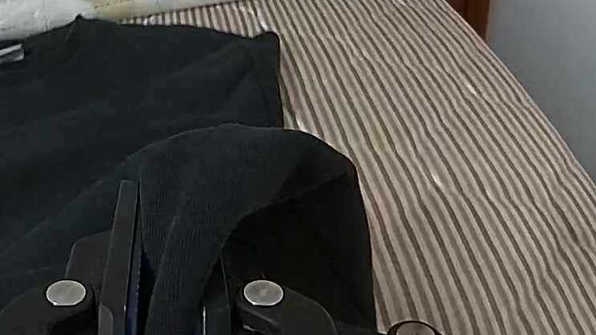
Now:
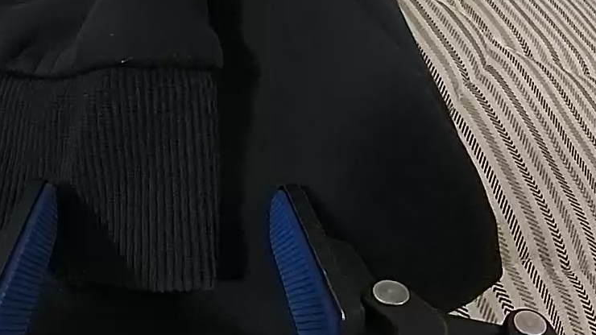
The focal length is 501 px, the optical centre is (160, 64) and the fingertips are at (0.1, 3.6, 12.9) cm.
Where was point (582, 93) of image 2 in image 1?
[499, 215]
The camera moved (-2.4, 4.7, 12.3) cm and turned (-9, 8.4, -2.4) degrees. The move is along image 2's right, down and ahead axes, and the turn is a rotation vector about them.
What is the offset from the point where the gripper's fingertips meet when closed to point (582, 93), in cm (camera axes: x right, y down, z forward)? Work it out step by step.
In image 1: (499, 215)
Lens distortion: too large to triangulate
Estimated depth ≈ 16.8 cm
Right of the camera ≈ 19.4 cm
Down from the camera ≈ 1.3 cm
Offset = (right, down, depth) - fingertips = (19.4, 1.3, 16.8) - (0.1, 3.6, 12.9) = (19.3, -2.3, 3.9) cm
Would the fingertips close on that exact spot? no
